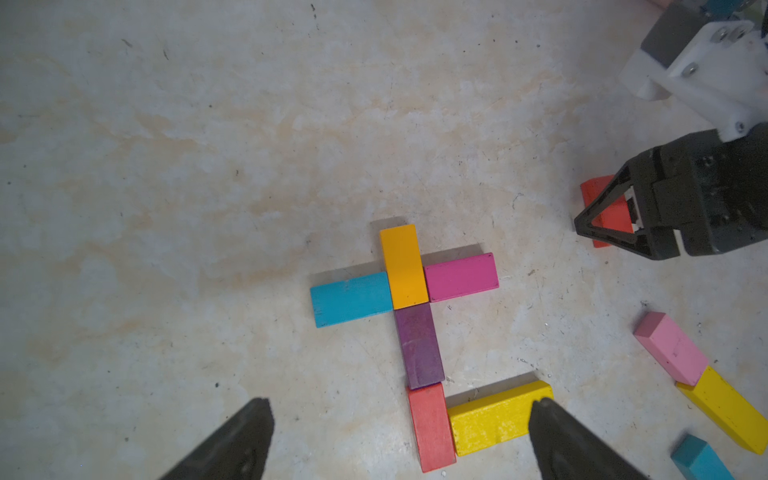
how much do i slide the jaws over and up or down so they're lined up on the yellow block at column 489, row 421
[millimetres] Tell me briefly.
Answer:
76 mm to the right and 118 mm down, roughly.
Is the red block at column 425, row 399 to your left, gripper-wise? Write 1 for yes and 0 for no.
Answer:
0
Tell me which way, left or right, the TCP should go for the purple block at column 417, row 335. Answer in a sentence.
Answer:
For the purple block at column 417, row 335, it's right.
How much farther forward along the tool axis is the red block at column 425, row 399 than the fingertips (millimetres)? Answer in a sentence.
Answer:
It's 73 mm.
